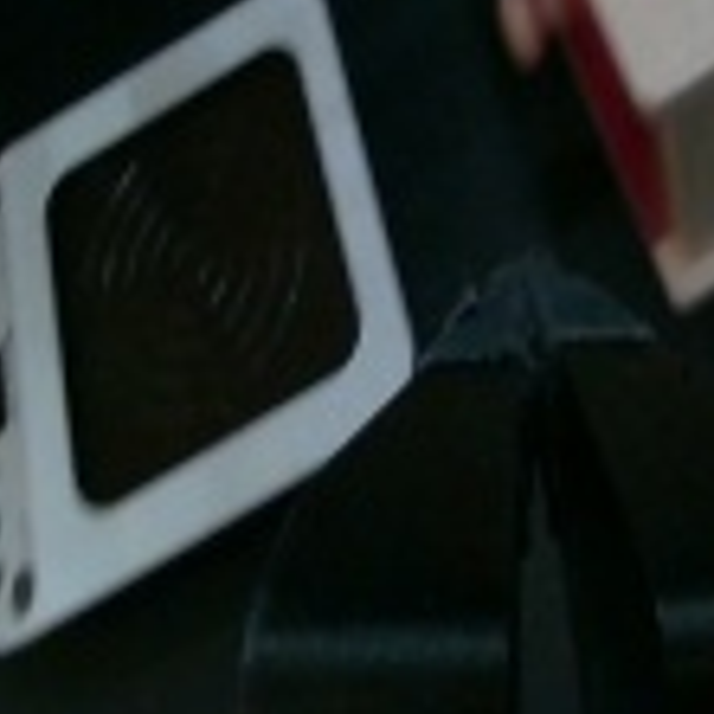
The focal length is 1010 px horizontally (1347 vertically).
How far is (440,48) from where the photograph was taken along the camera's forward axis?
1.348 ft

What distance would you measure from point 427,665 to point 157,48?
1.370 feet

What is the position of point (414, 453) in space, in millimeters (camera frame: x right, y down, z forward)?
(6, 7, 96)

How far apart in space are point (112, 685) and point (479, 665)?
0.334m

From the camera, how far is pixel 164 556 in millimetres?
363

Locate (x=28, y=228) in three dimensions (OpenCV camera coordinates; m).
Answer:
(-0.130, -0.040, 0.420)

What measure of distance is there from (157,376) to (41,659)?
89 millimetres

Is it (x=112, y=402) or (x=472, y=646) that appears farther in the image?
(x=112, y=402)

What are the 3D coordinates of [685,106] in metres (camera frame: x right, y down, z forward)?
(0.088, -0.050, 0.261)

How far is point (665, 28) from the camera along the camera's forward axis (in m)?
0.259

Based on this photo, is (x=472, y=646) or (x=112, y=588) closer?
(x=472, y=646)

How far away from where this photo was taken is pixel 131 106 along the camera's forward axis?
43.0 cm

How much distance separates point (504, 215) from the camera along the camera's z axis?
37.9 cm

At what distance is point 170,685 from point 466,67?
0.206 metres

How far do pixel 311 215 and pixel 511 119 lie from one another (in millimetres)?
83

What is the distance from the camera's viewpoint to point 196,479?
0.367 metres

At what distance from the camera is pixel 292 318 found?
375 millimetres

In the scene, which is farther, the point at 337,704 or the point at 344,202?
the point at 344,202

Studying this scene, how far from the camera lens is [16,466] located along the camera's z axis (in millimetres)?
386

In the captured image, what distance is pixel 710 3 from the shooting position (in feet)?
0.839
